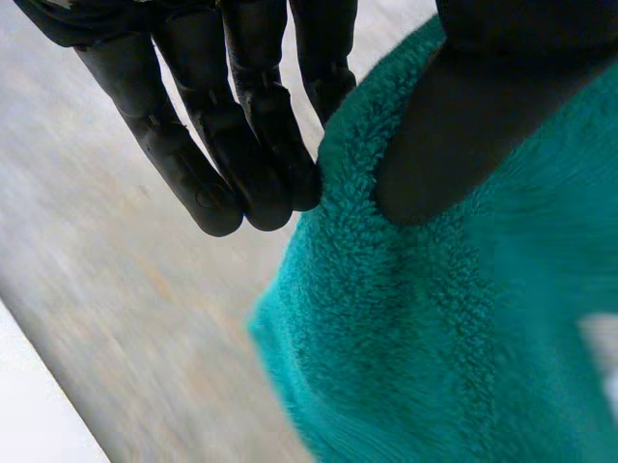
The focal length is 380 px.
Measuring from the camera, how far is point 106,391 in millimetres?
600

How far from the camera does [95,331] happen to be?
0.618 metres

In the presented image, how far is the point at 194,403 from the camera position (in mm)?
588

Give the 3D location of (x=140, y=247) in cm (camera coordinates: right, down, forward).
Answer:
(-28.6, 2.2, 63.9)

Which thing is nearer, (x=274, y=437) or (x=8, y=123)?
(x=274, y=437)

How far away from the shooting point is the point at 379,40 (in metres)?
0.656

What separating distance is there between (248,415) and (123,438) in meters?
0.201

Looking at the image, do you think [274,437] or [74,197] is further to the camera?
[74,197]

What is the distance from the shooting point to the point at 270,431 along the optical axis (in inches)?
22.62

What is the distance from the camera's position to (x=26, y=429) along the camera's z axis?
570mm

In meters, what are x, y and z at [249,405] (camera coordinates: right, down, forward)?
(-0.093, 0.264, 0.583)

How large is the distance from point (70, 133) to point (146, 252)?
271 mm

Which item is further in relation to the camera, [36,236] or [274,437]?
[36,236]

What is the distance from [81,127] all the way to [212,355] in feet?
1.558

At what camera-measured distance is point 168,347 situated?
1.987 feet

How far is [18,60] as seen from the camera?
2.349ft

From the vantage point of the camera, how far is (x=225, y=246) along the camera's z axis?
2.062 feet

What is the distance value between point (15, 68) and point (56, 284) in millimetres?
426

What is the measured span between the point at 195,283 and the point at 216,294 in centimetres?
4.1

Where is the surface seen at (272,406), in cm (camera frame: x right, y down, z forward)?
(-5.7, 26.5, 58.1)

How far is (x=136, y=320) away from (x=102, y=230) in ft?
0.555
